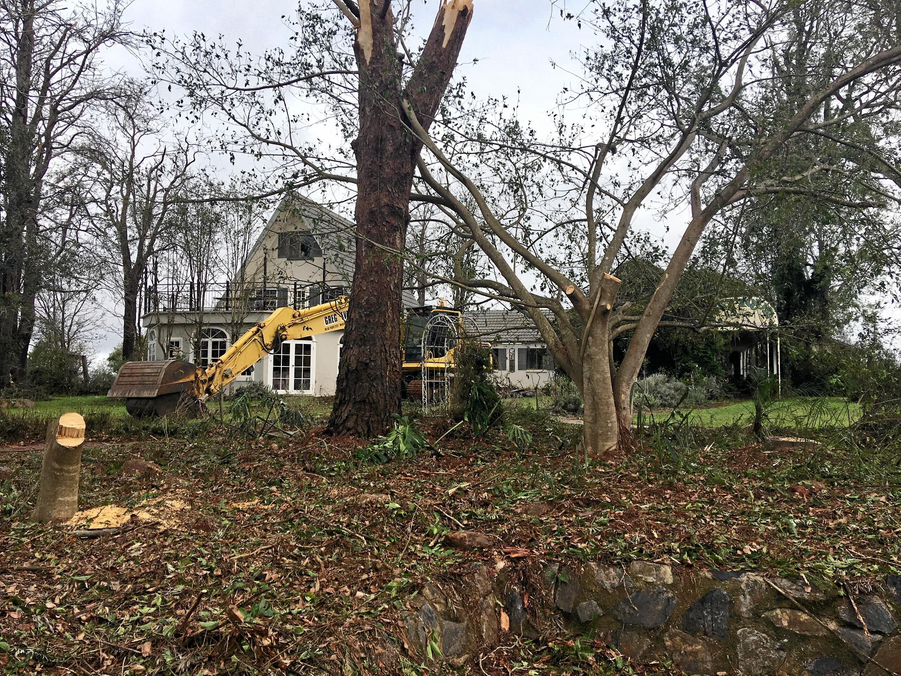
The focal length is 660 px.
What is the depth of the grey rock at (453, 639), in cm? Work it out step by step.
Endpoints: (454, 621), (454, 656)
True span ≈ 18.5 cm
Apparent span = 656 − 621 = 35 px
Distance = focal length × true span ÷ apparent span = 660 × 18.5 ÷ 35 = 348.9 cm
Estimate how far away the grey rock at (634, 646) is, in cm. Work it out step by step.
Endpoints: (613, 643), (651, 643)
True span ≈ 22.6 cm
Apparent span = 651 − 613 = 38 px
Distance = focal length × true span ÷ apparent span = 660 × 22.6 ÷ 38 = 392.5 cm
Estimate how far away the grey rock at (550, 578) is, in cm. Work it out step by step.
Endpoints: (551, 563), (551, 590)
True span ≈ 16.6 cm
Apparent span = 590 − 563 = 27 px
Distance = focal length × true span ÷ apparent span = 660 × 16.6 ÷ 27 = 405.8 cm
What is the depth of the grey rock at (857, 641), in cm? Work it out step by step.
Endpoints: (838, 629), (871, 652)
True span ≈ 22.9 cm
Apparent span = √((871 − 838)² + (652 − 629)²) = 40 px
Distance = focal length × true span ÷ apparent span = 660 × 22.9 ÷ 40 = 377.8 cm
